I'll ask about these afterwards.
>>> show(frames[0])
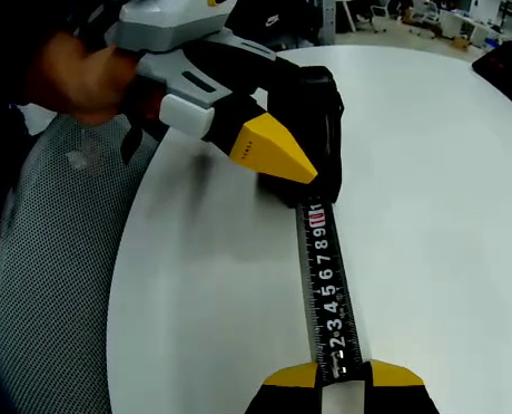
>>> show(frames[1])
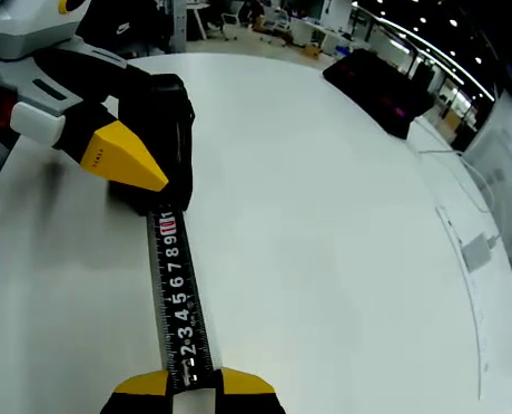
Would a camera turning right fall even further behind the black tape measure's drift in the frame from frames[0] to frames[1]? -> yes
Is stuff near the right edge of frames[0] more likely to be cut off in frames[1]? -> no
